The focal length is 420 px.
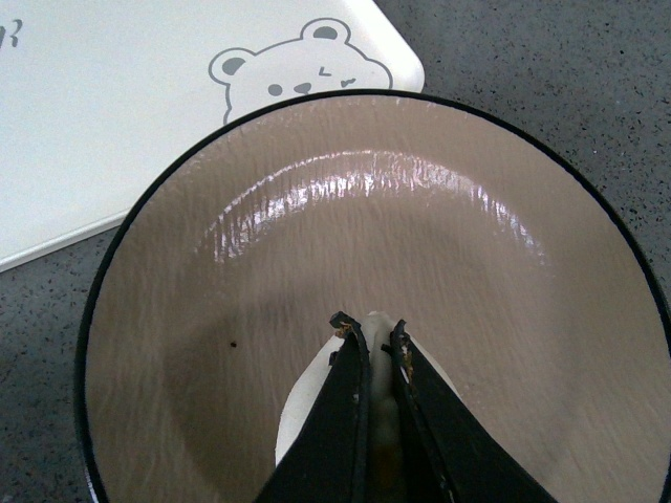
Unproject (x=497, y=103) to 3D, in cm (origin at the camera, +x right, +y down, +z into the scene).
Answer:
(10.0, -9.5, 25.5)

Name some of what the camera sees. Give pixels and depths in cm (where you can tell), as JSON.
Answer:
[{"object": "bun", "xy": [304, 413]}, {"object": "tray", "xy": [126, 114], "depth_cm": 26.8}, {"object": "plate", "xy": [316, 241], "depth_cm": 19.1}]

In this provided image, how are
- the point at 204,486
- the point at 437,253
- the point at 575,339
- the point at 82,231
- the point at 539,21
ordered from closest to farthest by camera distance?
the point at 204,486 < the point at 575,339 < the point at 437,253 < the point at 82,231 < the point at 539,21

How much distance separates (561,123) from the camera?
247 millimetres

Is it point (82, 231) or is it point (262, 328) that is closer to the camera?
point (262, 328)

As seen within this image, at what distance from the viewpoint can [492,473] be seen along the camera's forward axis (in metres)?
0.06

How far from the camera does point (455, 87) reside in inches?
10.36

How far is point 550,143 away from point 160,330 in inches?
8.99

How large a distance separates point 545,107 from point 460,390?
0.613 feet

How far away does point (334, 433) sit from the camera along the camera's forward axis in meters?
0.07

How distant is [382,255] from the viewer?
187 mm

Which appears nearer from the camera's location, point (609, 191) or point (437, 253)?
point (437, 253)

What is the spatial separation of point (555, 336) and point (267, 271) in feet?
0.40

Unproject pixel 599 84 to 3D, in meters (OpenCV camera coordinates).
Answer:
(0.165, -0.109, 0.259)

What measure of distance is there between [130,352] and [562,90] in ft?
0.91

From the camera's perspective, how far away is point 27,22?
31.5cm

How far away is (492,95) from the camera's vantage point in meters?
0.26

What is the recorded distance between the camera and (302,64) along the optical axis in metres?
0.28
